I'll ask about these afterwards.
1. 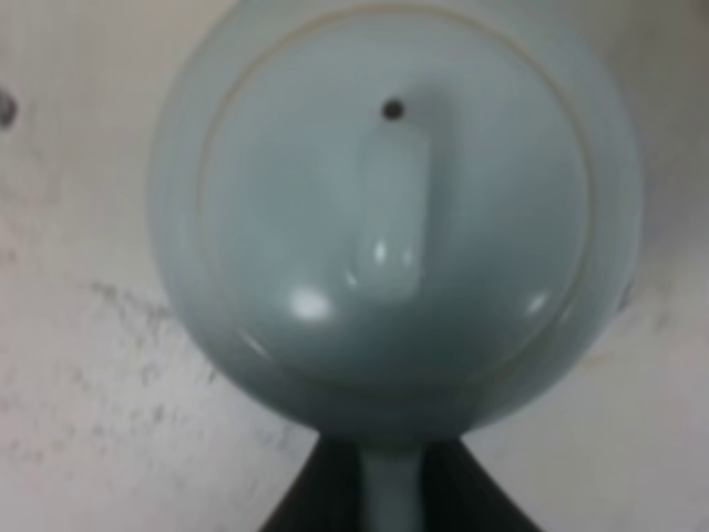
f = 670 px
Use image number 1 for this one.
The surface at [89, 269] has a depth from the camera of 18.6 cm.
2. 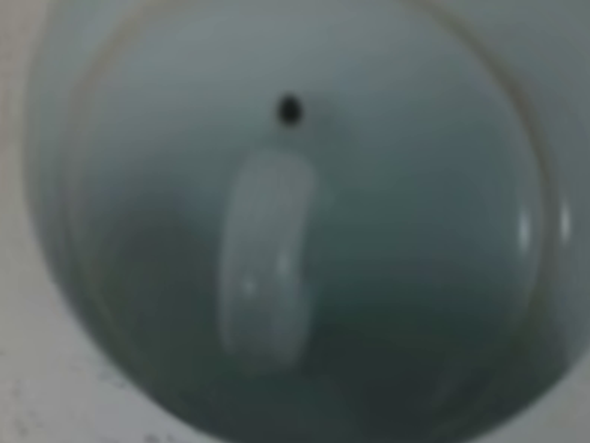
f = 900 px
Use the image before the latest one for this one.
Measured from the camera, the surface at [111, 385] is 19.3 cm away.
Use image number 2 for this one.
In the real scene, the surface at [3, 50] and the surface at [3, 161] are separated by 2.1 cm, point to point.
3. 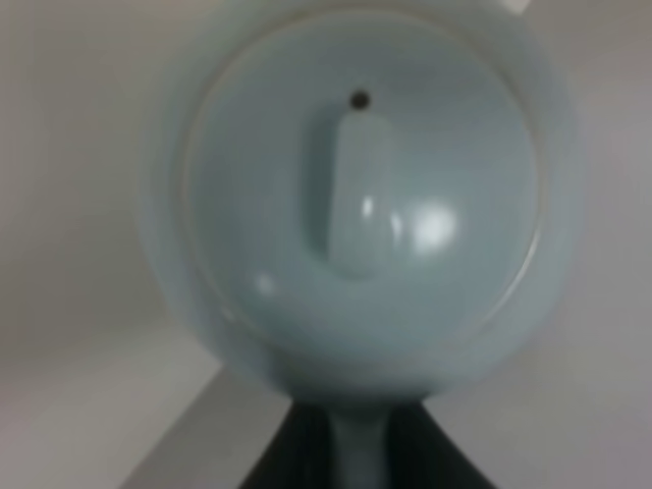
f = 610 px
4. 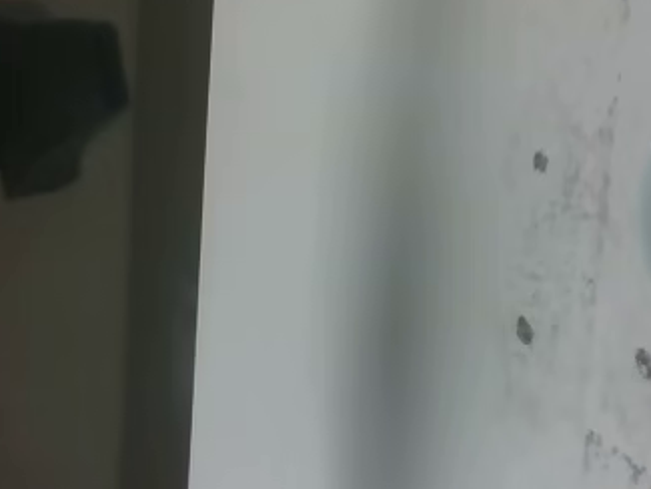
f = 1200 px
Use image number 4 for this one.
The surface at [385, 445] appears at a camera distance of 56.7 cm.
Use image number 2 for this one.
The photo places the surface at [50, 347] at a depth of 18.4 cm.
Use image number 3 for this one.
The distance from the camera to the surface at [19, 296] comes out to 19.6 cm.
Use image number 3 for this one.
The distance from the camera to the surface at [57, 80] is 15.9 cm.
